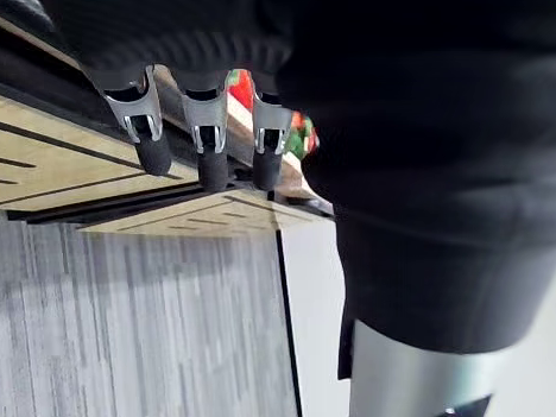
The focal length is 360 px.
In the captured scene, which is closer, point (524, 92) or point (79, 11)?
point (524, 92)

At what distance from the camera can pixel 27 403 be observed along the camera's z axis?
2.478ft

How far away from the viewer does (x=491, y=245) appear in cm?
6.5

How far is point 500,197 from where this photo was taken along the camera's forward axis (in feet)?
0.199

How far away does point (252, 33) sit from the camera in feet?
0.231

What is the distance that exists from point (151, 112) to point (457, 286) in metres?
0.123

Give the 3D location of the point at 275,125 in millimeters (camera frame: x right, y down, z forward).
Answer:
(-1, -33, 148)

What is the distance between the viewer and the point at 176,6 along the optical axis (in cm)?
6.9

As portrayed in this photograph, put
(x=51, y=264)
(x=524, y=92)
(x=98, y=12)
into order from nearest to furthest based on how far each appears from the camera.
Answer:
(x=524, y=92)
(x=98, y=12)
(x=51, y=264)

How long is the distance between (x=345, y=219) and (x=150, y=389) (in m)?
1.098

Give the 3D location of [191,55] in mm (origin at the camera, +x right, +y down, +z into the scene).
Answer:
(-19, -34, 82)

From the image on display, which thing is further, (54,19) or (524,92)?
(54,19)

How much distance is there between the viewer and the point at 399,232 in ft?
0.231

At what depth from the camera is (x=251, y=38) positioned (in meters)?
0.072

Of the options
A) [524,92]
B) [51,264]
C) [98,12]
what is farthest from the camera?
[51,264]

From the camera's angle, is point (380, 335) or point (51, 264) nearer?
point (380, 335)

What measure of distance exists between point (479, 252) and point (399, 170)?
2.1cm

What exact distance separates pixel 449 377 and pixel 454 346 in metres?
0.010

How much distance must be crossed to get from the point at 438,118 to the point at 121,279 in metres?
1.038

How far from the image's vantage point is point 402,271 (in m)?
0.075

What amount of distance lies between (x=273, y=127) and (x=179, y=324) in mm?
1103

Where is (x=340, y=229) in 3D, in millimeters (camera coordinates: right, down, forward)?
(15, 5, 86)

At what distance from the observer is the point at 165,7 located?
70 mm
